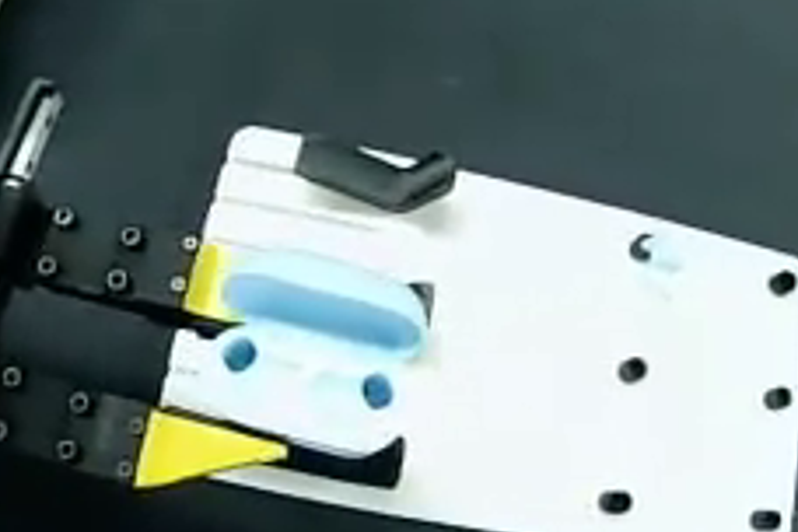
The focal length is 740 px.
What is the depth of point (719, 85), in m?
0.40
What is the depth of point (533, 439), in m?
0.32
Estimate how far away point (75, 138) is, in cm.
32.4
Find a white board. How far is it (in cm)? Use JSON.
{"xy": [530, 432], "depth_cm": 31.8}
